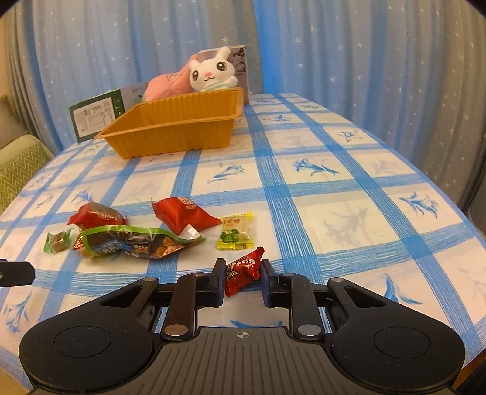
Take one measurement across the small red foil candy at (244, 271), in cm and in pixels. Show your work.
Real size ≈ 1.8 cm
Edge pixels: (237, 259), (251, 283)
Size in the image = √((251 − 237)² + (283 − 259)²) = 28 px
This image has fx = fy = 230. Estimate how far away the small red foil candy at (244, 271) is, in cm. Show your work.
Depth = focal length × real size / size in the image = 230 × 1.8 / 28 = 14.8 cm
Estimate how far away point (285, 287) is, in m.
0.09
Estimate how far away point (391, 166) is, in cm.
28.8
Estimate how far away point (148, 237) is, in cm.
18.1
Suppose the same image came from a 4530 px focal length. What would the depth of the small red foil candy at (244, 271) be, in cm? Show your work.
Depth = focal length × real size / size in the image = 4530 × 1.8 / 28 = 291.2 cm
